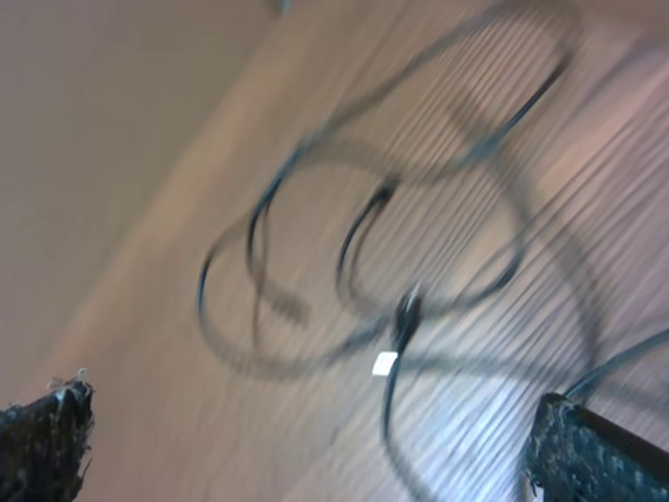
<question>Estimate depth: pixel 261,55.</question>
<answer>540 millimetres</answer>
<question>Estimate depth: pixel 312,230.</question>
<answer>424 millimetres</answer>
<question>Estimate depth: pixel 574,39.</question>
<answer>358 millimetres</answer>
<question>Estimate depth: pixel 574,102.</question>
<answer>344 millimetres</answer>
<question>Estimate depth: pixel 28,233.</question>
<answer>480 millimetres</answer>
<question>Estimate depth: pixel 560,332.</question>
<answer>303 millimetres</answer>
